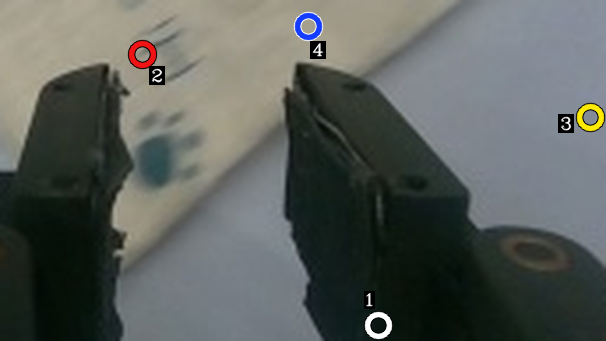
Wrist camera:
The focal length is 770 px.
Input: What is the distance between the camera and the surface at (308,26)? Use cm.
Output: 18.5 cm
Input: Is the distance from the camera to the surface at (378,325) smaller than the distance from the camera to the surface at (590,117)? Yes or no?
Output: yes
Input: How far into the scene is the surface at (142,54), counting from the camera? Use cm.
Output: 18.1 cm
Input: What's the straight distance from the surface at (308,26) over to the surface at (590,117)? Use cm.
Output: 6.3 cm
